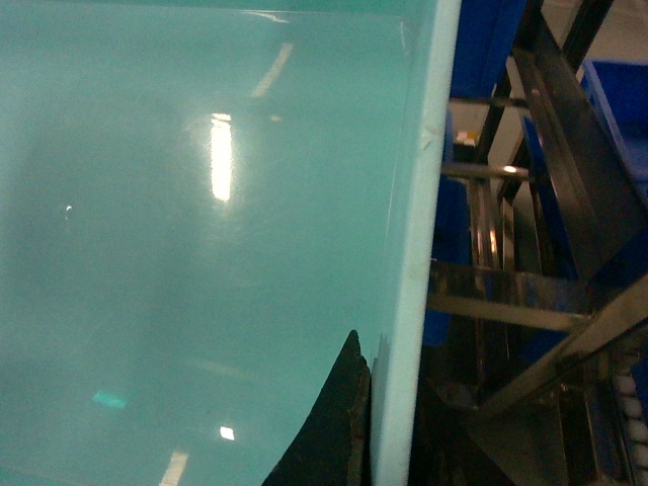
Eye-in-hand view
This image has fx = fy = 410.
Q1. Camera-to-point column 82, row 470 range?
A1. Approx. 164 millimeters.

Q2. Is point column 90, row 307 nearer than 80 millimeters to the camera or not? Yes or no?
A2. No.

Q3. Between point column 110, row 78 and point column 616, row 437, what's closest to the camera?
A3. Point column 110, row 78.

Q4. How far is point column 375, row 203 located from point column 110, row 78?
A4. Approx. 138 millimeters.

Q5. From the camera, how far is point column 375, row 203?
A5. Approx. 161 millimeters.

